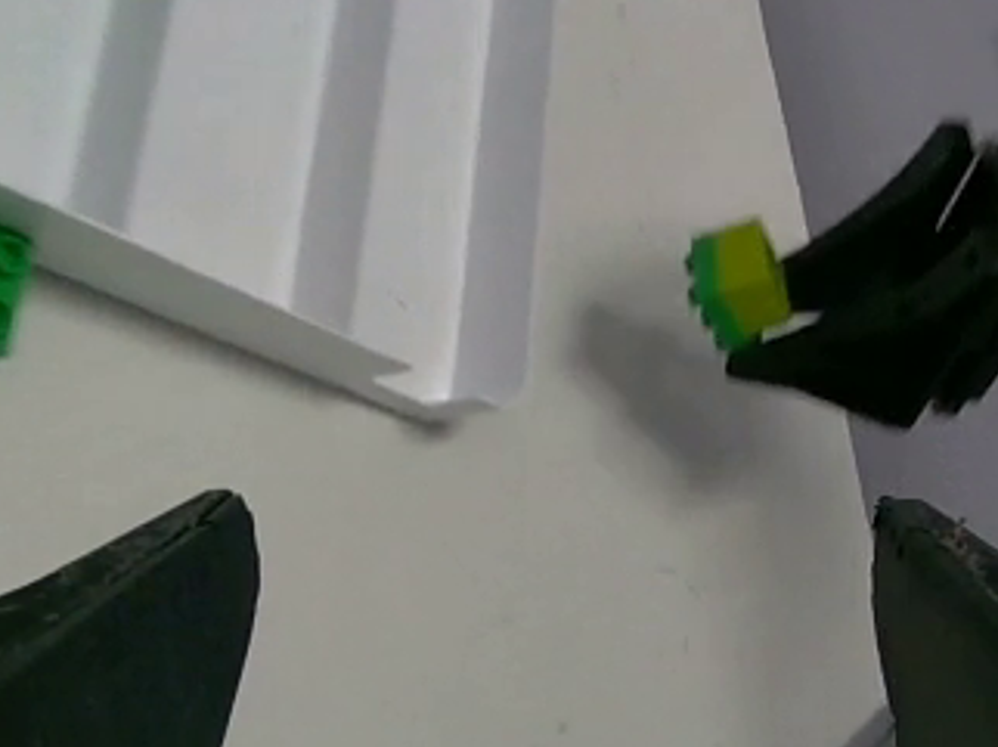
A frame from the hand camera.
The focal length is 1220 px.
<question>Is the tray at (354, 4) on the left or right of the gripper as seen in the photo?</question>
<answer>left</answer>
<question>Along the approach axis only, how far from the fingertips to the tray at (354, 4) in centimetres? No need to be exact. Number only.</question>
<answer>29</answer>
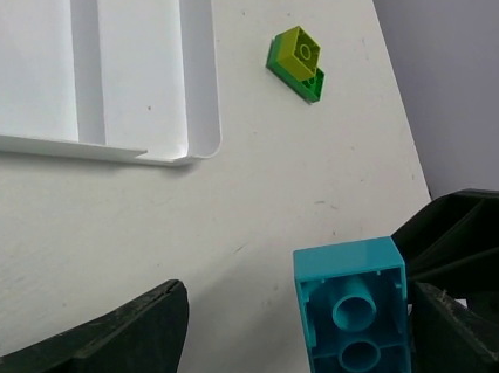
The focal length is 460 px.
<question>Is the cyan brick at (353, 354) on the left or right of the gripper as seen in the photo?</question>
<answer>right</answer>
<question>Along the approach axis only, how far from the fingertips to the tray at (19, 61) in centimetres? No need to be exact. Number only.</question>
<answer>15</answer>
